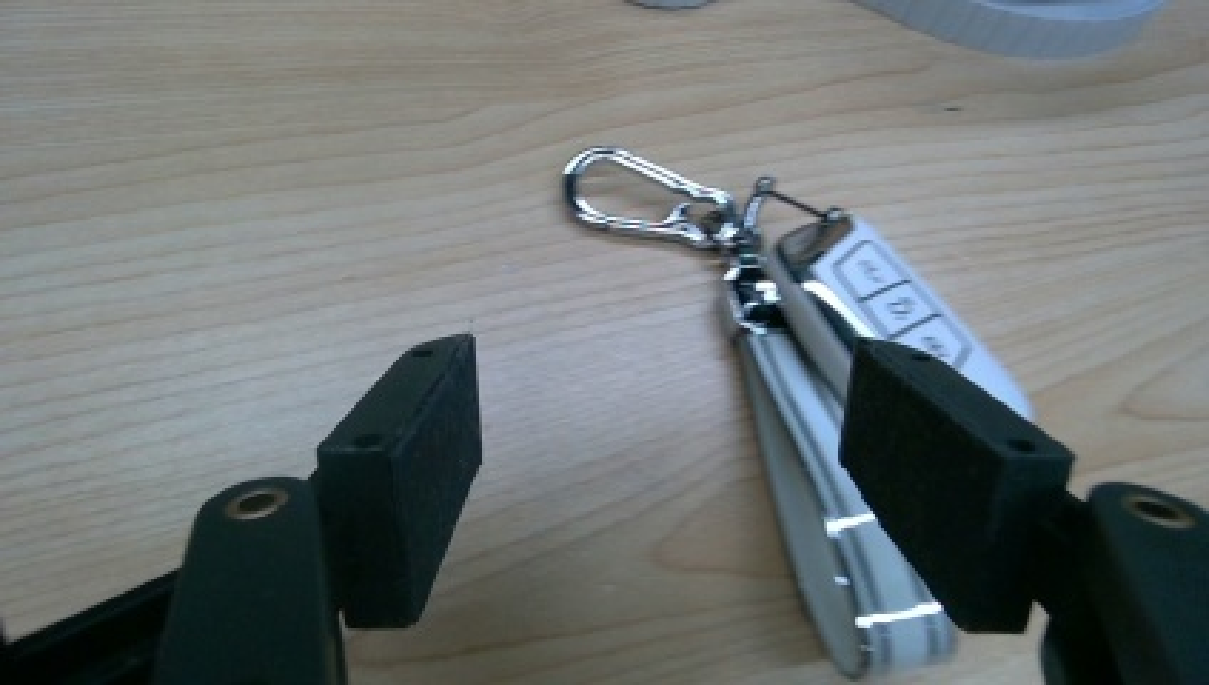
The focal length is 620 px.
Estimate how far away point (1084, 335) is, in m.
0.167
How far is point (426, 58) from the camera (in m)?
0.183
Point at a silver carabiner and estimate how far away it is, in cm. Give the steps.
Position in the image: (711, 235)
Endpoints: (564, 170), (733, 240)
Span in pixels = √((733 - 564)² + (240 - 170)²) = 183 px
Actual span ≈ 4.8 cm
Distance = focal length × actual span / span in pixels = 620 × 4.8 / 183 = 16.3 cm
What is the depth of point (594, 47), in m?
0.196
